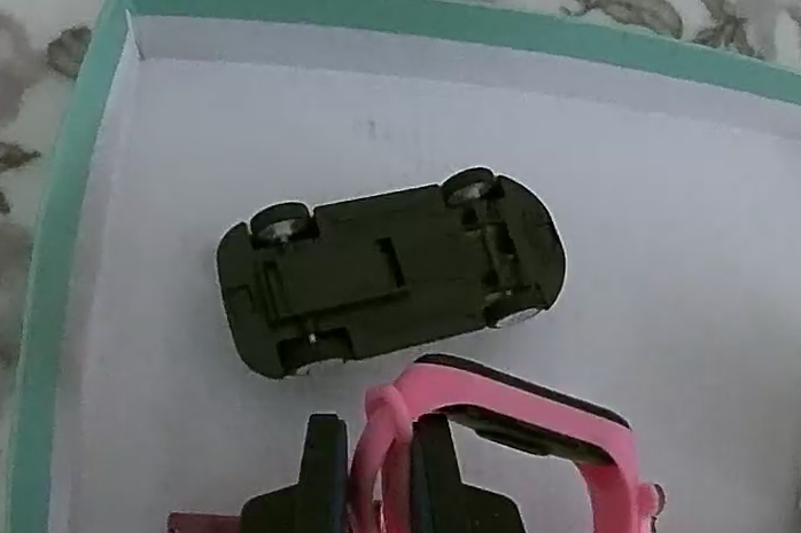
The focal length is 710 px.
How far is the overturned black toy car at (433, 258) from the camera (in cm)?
15.4
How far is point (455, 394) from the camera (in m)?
0.119
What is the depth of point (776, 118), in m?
0.206
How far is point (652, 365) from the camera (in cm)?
17.2
